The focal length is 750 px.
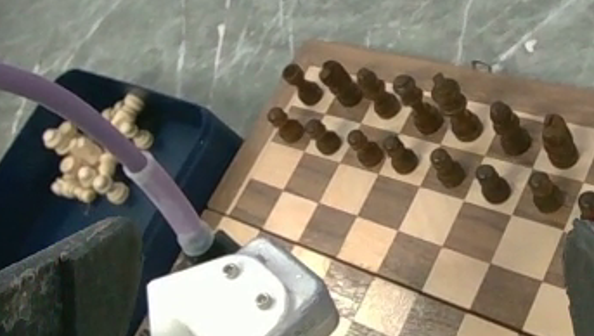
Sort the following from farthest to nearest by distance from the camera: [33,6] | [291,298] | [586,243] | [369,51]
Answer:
[33,6] → [369,51] → [291,298] → [586,243]

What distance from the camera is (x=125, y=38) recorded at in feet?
2.327

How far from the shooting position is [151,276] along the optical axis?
505 mm

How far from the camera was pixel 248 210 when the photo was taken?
0.504 metres

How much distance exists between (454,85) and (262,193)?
15.8 centimetres

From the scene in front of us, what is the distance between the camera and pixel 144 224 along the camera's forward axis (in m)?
0.583

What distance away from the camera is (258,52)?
60.9cm

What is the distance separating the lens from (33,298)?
111mm

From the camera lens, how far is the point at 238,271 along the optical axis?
270 mm

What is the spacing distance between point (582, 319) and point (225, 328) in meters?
0.151

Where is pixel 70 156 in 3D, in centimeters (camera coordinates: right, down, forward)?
(-17.7, -0.9, 61.8)

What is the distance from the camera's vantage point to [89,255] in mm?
130

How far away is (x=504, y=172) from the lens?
42.0cm

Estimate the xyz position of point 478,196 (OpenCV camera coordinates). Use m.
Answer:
(0.104, 0.016, 0.421)

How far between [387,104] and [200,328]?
0.248 m

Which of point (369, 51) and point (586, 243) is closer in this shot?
point (586, 243)

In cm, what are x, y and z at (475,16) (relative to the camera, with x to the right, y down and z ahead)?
(12.6, -10.7, 51.6)

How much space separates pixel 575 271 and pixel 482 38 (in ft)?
1.281

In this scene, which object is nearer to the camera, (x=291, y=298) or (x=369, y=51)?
(x=291, y=298)

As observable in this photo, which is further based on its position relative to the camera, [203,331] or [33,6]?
[33,6]

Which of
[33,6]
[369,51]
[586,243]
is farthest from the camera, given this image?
[33,6]

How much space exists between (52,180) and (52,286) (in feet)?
1.813
